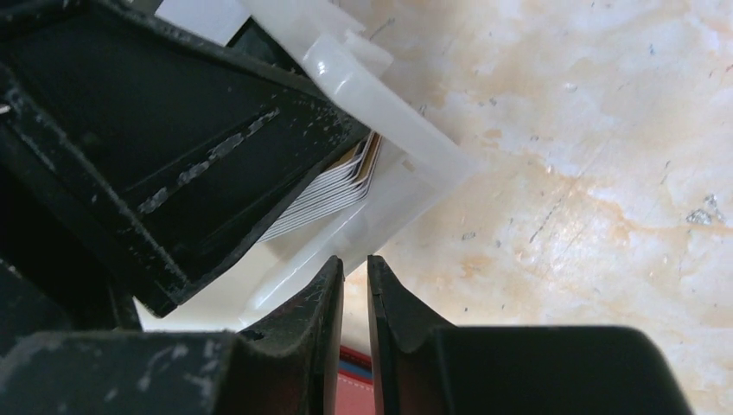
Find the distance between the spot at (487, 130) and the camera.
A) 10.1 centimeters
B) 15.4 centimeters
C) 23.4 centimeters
B
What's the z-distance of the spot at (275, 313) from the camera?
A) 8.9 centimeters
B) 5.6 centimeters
A
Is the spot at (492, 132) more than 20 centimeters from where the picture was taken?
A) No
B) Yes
A
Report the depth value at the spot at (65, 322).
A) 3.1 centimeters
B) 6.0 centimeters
B
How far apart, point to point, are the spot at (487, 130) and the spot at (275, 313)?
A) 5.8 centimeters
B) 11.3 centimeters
B
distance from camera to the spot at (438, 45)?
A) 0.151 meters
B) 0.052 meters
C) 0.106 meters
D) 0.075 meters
A
